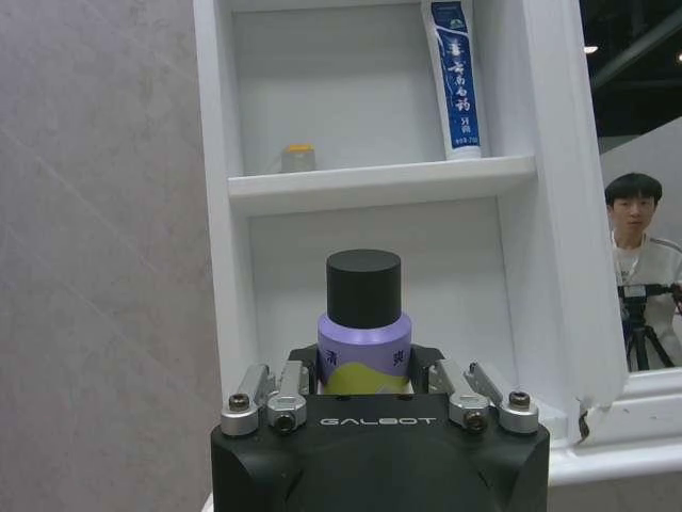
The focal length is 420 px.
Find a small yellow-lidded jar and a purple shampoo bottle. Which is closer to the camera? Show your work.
Small yellow-lidded jar: at (297, 158), depth ~ 40.9 cm
Purple shampoo bottle: at (362, 319), depth ~ 17.9 cm
Compare the depths: 17.9 < 40.9
Answer: purple shampoo bottle
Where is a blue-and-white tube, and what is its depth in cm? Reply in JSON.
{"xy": [457, 74], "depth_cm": 40.0}
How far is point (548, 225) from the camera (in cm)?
34.2
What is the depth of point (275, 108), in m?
0.444
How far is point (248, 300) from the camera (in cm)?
39.7
